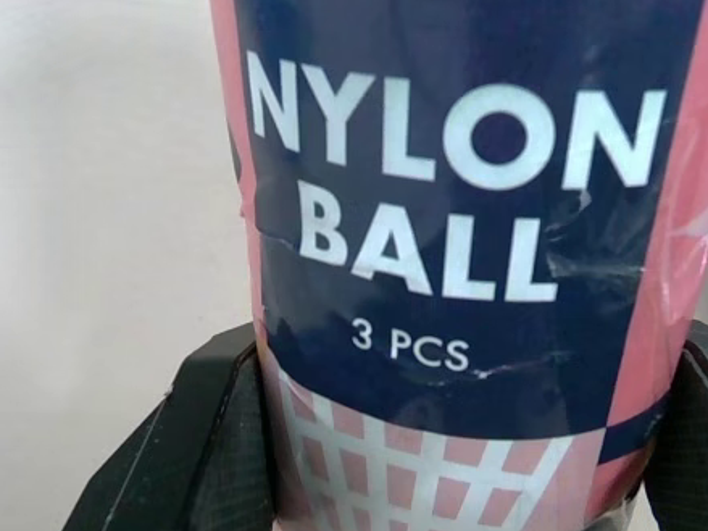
sensor-to-spot at (271, 499) distance ... 85 mm
sensor-to-spot at (292, 142) distance ... 59 mm
sensor-to-spot at (241, 407) distance ... 75 mm
sensor-to-spot at (599, 351) distance ... 57 mm
sensor-to-spot at (228, 13) distance ... 62 mm
sensor-to-spot at (228, 92) distance ... 66 mm
d(the spot at (271, 499), the spot at (228, 92)) ... 52 mm
